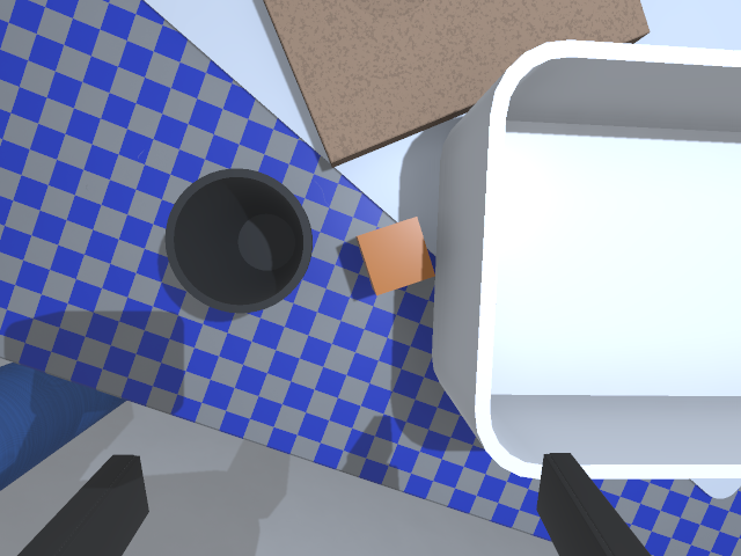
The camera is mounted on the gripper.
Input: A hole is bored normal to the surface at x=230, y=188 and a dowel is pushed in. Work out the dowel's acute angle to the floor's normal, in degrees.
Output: 84
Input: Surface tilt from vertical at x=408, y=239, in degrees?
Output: 90
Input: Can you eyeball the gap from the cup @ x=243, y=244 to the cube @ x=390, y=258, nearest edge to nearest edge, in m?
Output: 0.02
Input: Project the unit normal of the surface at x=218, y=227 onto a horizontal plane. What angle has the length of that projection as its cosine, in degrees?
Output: 13
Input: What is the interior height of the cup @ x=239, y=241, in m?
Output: 0.06
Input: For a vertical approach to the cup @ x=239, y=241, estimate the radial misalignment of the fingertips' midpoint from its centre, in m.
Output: 0.08
